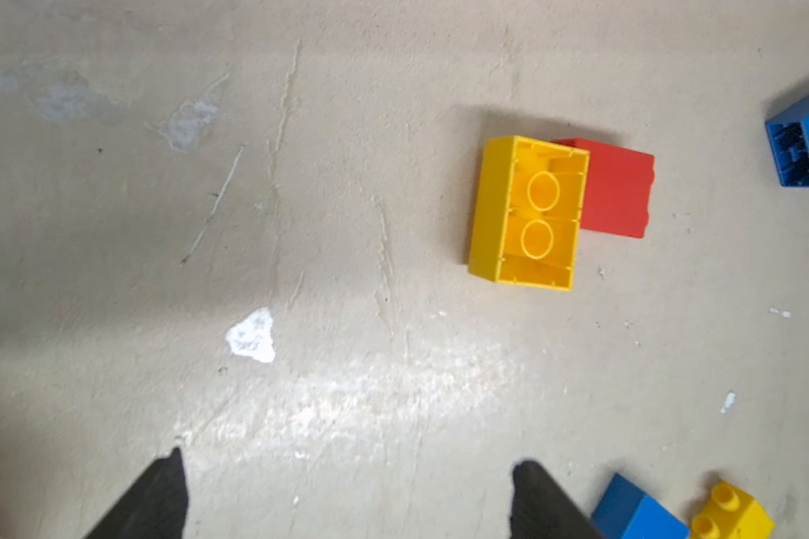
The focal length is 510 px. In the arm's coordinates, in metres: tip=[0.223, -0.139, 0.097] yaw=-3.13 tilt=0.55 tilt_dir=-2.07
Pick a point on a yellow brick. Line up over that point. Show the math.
Yellow brick: at (530, 186)
Where the gripper would land: (270, 358)
Offset right in the image ≈ 0.090 m
Offset up in the image ≈ 0.055 m
Image right, in the arm's axes = (cos(yaw), sin(yaw)) = (cos(-3.13), sin(-3.13)) = (-1.000, -0.012)
Image up, in the arm's axes = (-sin(yaw), cos(yaw)) = (0.012, -1.000)
Move = offset right * image right + offset up * image up = 0.090 * (-1.000, -0.012) + 0.055 * (0.012, -1.000) = (-0.089, -0.056) m
New position = tip + move = (0.223, -0.139) + (-0.089, -0.056) = (0.134, -0.195) m
Distance to move = sqrt((-0.089)^2 + (-0.056)^2) = 0.105 m
Lined up to begin with (within 0.02 m)? 0.105 >= 0.02, so no
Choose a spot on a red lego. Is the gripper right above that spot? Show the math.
Red lego: at (622, 170)
Where the gripper would land: (270, 358)
Offset right in the image ≈ 0.135 m
Offset up in the image ≈ 0.061 m
Image right, in the arm's axes = (cos(yaw), sin(yaw)) = (cos(-3.13), sin(-3.13)) = (-1.000, -0.012)
Image up, in the arm's axes = (-sin(yaw), cos(yaw)) = (0.012, -1.000)
Move = offset right * image right + offset up * image up = 0.135 * (-1.000, -0.012) + 0.061 * (0.012, -1.000) = (-0.134, -0.063) m
New position = tip + move = (0.223, -0.139) + (-0.134, -0.063) = (0.089, -0.202) m
Distance to move = sqrt((-0.134)^2 + (-0.063)^2) = 0.148 m
Lined up (within 0.02 m)? 0.148 >= 0.02, so no
